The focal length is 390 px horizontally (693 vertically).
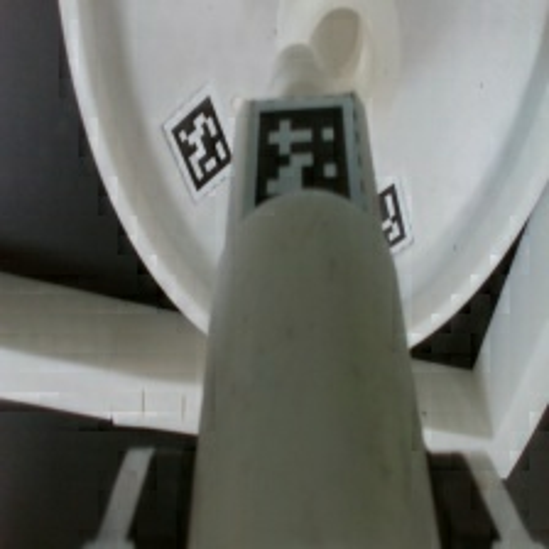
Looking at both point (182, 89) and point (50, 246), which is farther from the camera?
point (50, 246)

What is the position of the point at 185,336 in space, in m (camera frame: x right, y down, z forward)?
(-0.050, 0.020, 0.208)

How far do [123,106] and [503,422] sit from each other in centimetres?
21.0

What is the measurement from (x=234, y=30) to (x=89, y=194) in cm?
8.5

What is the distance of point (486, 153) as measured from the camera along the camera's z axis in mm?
182

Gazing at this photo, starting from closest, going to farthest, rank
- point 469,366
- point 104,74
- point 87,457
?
point 104,74 → point 469,366 → point 87,457

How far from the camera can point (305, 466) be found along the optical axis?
62mm

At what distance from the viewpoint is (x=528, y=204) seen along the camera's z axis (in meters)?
0.182

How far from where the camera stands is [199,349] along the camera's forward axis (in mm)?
207

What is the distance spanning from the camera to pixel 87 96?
156 millimetres

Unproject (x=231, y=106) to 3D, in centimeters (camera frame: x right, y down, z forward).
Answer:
(-2.1, -4.1, 17.1)

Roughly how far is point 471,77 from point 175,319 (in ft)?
0.521

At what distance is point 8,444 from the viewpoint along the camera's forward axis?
247mm

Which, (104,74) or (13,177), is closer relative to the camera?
(104,74)

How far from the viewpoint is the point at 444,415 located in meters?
0.218

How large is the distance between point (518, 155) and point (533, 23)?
0.035m

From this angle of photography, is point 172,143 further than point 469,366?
No

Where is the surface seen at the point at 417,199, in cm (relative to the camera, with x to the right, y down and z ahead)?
(6.9, -1.9, 19.1)

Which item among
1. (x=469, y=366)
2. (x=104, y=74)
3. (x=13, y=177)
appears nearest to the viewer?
(x=104, y=74)

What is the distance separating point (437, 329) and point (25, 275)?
22.4cm

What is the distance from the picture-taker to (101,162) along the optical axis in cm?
16.5

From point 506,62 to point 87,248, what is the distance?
0.662 feet

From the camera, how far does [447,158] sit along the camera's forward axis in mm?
183
